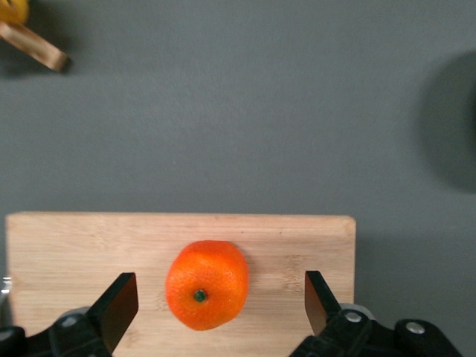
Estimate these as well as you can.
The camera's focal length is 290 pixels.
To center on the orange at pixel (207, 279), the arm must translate left.
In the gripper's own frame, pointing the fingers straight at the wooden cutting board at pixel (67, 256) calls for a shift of 15.8 centimeters to the left and 2.1 centimeters down.
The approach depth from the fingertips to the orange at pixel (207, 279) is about 5.5 centimeters.
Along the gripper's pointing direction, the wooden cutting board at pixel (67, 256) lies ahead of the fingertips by 11.1 centimeters.
